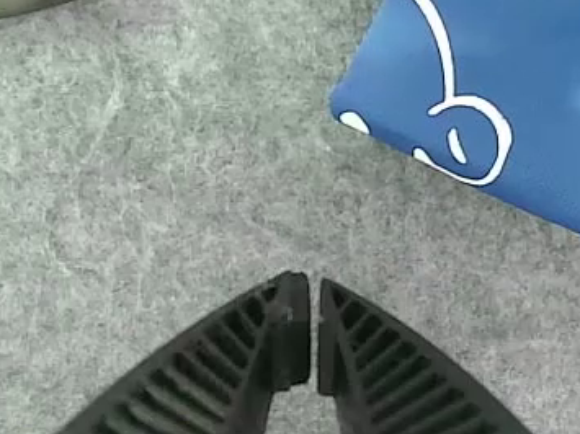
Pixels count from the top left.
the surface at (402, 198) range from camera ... 0.262 m
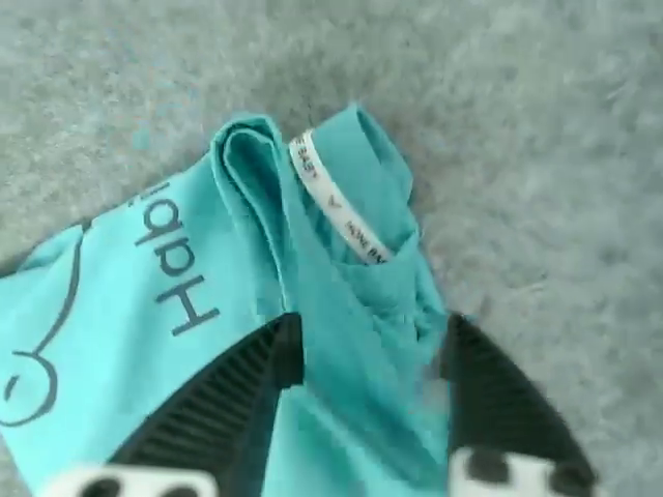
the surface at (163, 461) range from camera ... 0.081 m
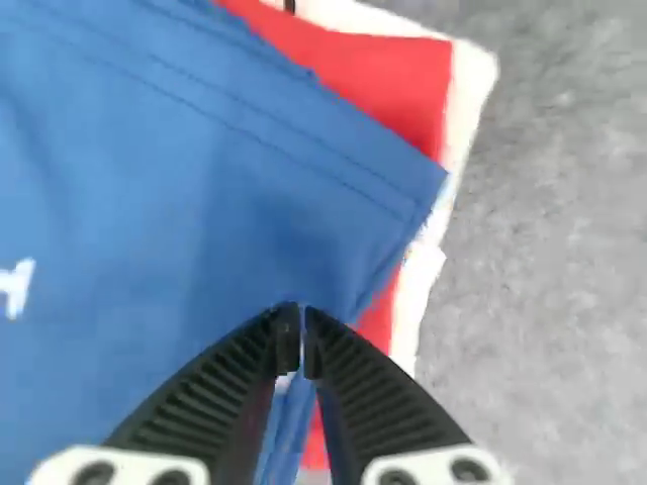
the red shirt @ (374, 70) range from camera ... 0.138 m
